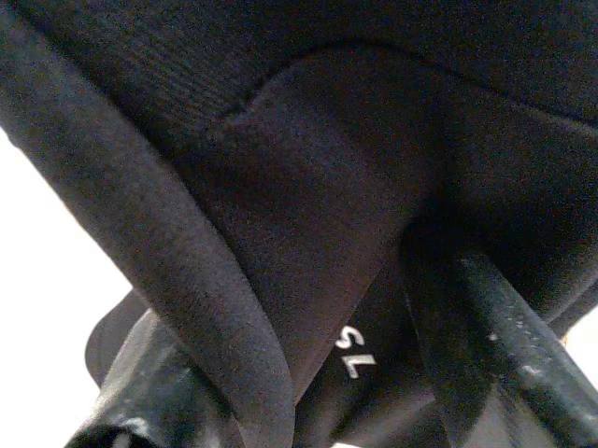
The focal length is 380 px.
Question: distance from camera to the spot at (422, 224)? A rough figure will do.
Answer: 9cm

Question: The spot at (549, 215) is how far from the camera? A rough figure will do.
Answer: 8cm

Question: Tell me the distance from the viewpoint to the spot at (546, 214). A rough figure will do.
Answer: 8cm

